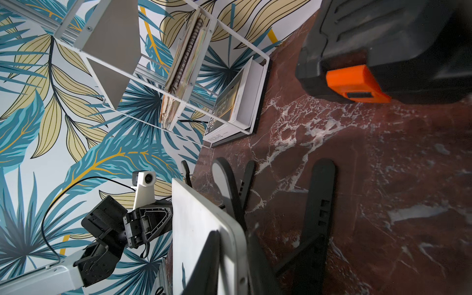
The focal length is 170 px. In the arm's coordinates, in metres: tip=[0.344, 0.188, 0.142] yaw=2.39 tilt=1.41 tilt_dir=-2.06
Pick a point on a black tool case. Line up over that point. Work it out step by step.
Black tool case: pixel (408, 38)
Spot straight below the gripper: (233, 239)
Gap right in the picture: about 0.122 m
Gap up in the picture: about 0.084 m
Picture right, in the arm's axes = (cos(yaw), sin(yaw)) = (cos(2.39), sin(2.39)) = (-0.731, 0.683)
Picture up, in the arm's axes = (-sin(yaw), cos(yaw)) = (-0.683, -0.731)
Move = gap right * picture right + gap up * picture up = 0.122 * (-0.731, 0.683) + 0.084 * (-0.683, -0.731) = (-0.147, 0.022) m
Goal = tip + move = (0.344, 0.188) + (-0.147, 0.022) = (0.197, 0.210) m
Distance to move = sqrt((-0.147)^2 + 0.022^2) = 0.149 m
Lined up before the move (within 0.02 m)? 0.149 >= 0.02, so no
